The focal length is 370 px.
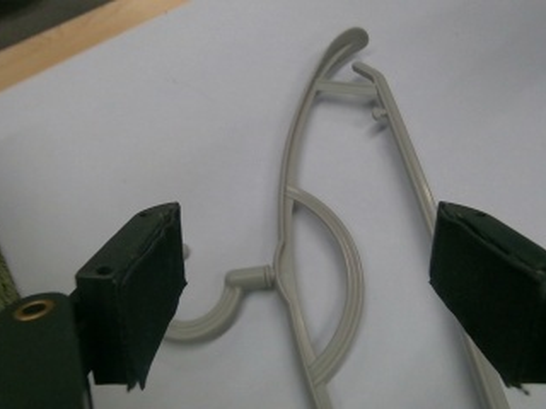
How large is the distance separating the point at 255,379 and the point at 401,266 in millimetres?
109

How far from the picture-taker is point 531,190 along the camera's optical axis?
0.831ft

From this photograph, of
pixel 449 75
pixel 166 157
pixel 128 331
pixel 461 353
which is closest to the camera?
pixel 128 331

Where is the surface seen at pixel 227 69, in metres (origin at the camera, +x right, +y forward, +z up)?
(-0.040, 0.327, 0.120)

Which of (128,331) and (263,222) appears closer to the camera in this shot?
(128,331)

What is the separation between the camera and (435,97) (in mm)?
301

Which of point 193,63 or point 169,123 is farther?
point 193,63

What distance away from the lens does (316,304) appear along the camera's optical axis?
0.716 feet

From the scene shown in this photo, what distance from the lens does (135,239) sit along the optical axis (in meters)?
0.08

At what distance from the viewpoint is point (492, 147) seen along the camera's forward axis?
0.896 feet

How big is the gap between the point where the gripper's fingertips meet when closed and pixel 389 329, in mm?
130

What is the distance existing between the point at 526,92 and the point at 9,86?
458 millimetres

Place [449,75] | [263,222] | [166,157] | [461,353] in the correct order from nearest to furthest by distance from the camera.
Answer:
1. [461,353]
2. [263,222]
3. [166,157]
4. [449,75]

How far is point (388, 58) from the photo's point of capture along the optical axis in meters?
0.33

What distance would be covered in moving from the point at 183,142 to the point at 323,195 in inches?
4.56

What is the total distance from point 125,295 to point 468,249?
0.07 m

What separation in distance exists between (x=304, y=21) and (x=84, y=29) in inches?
9.07

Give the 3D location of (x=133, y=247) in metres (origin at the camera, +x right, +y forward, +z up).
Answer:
(-0.029, 0.075, -0.009)

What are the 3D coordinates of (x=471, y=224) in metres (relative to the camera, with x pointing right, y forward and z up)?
(0.046, 0.085, -0.005)

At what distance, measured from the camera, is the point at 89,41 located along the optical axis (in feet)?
1.22

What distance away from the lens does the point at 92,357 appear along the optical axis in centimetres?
6.9

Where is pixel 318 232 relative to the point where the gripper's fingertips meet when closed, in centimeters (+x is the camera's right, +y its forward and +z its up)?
(2.0, 12.9, -1.2)

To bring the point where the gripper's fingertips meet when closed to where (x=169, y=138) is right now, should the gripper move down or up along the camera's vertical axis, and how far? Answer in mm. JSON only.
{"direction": "up", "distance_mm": 58}

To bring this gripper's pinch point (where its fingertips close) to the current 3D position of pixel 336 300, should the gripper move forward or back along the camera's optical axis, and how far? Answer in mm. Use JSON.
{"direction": "forward", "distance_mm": 107}

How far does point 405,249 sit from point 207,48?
9.87 inches

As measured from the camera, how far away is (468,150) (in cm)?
27.2

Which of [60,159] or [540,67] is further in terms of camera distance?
[540,67]
